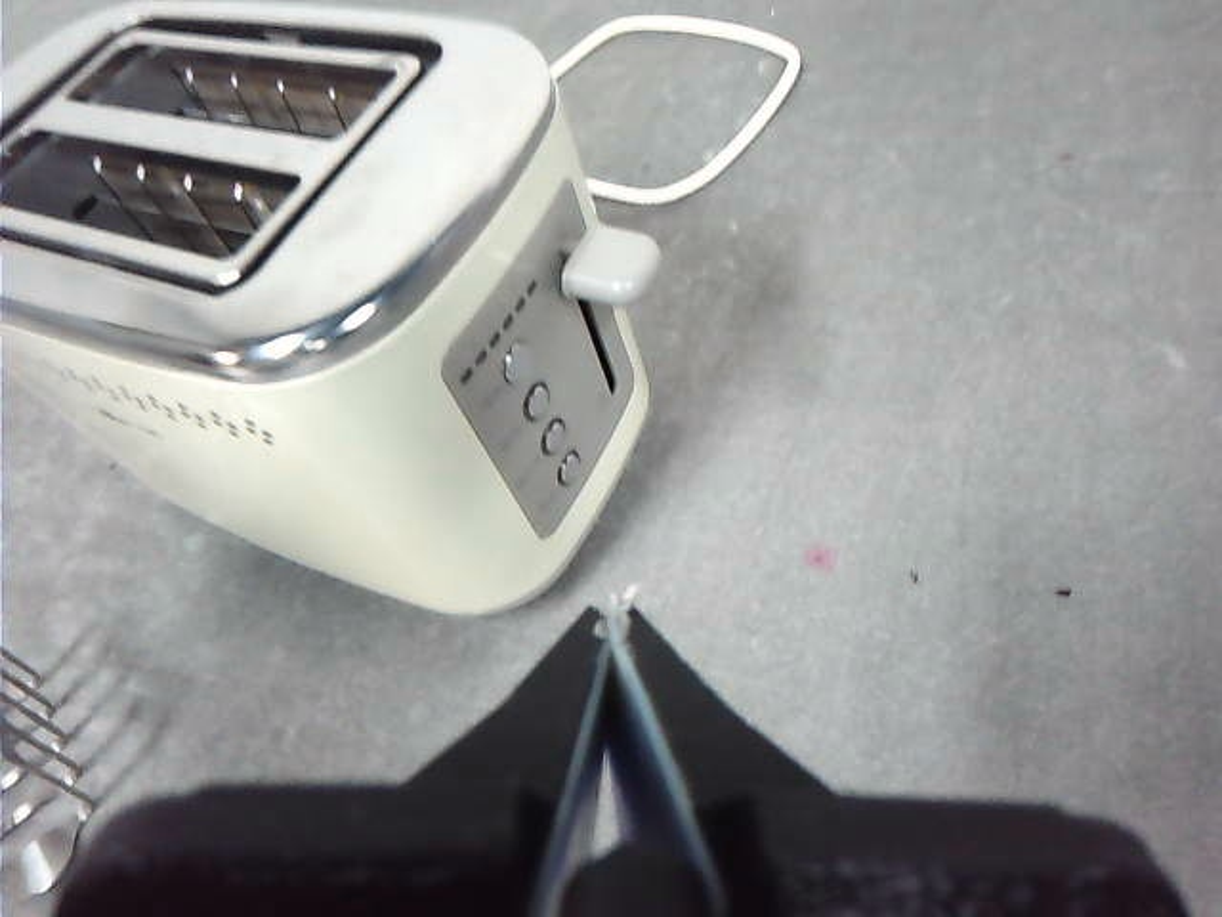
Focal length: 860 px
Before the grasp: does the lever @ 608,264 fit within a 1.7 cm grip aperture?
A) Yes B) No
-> B
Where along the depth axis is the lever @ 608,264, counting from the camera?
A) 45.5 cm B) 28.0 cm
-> B
